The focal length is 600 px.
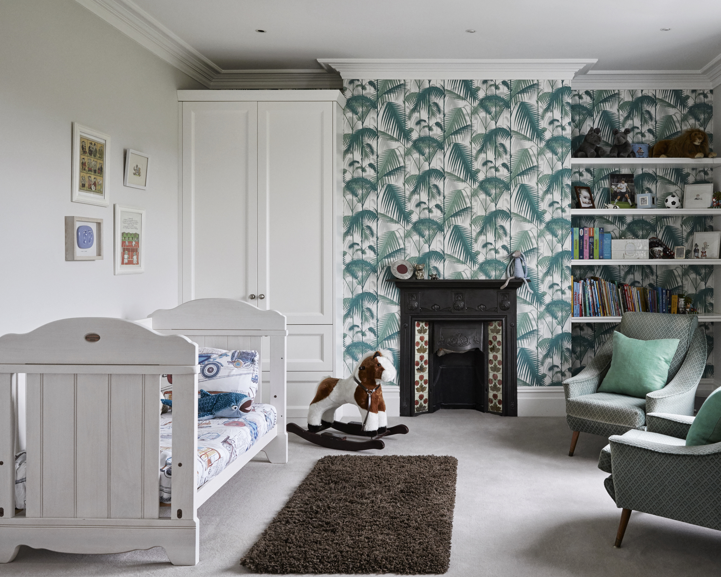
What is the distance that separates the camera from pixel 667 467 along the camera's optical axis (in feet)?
7.30

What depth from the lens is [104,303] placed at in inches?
132

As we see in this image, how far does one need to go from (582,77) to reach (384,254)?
2.11 meters

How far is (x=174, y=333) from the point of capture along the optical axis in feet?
11.4

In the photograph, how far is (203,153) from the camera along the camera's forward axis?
14.2 ft

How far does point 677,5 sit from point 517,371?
262 cm

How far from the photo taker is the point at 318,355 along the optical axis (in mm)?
4355

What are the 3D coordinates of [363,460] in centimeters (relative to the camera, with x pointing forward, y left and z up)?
(345, -2, -99)

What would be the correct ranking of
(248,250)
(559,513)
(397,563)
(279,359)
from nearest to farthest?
(397,563), (559,513), (279,359), (248,250)

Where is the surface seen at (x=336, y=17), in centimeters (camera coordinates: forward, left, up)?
(360, 14, 163)

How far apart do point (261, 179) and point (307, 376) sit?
4.80 ft

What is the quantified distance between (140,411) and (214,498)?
91 cm

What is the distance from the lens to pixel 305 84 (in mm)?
4758

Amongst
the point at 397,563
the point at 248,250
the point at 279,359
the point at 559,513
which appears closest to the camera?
the point at 397,563

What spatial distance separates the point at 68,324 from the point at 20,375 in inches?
20.0

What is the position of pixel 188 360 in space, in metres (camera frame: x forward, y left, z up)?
(2.19, 0.63, -0.26)

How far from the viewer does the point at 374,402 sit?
378 centimetres

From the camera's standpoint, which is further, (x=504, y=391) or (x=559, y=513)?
(x=504, y=391)

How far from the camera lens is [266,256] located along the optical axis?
4.32 m

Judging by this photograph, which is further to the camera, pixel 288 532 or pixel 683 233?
pixel 683 233

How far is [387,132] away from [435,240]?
35.5 inches

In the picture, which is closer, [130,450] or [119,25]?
[130,450]

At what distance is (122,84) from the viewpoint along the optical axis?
356 centimetres
